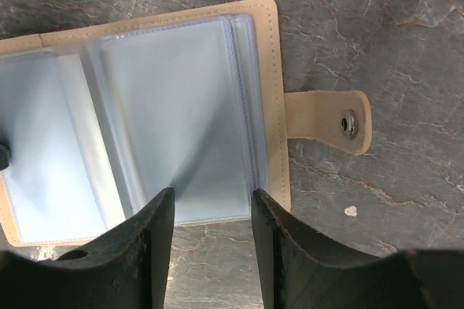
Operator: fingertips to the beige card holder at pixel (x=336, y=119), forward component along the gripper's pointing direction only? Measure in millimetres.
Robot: 13mm.
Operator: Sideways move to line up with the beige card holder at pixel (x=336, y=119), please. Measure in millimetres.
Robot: 53mm right.
